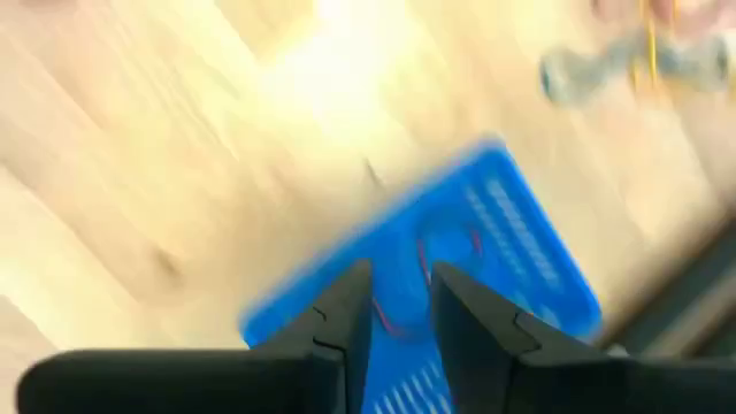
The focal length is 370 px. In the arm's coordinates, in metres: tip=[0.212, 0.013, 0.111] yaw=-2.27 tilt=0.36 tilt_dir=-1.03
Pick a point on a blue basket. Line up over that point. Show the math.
Blue basket: at (472, 223)
Spot straight below the gripper: (364, 234)
Error right in the image ≈ 0.069 m
Error up in the image ≈ 0.006 m
Image right, in the arm's axes = (cos(yaw), sin(yaw)) = (cos(-2.27), sin(-2.27)) = (-0.644, -0.765)
Image up, in the arm's axes = (-sin(yaw), cos(yaw)) = (0.765, -0.644)
Move = error right × image right + error up × image up = 0.069 × (-0.644, -0.765) + 0.006 × (0.765, -0.644) = (-0.040, -0.057) m
New position = tip + move = (0.212, 0.013) + (-0.040, -0.057) = (0.172, -0.044) m
Distance to move = √((-0.040)² + (-0.057)²) = 0.070 m
Already lined up (within 0.02 m)? 0.070 ≥ 0.02, so no
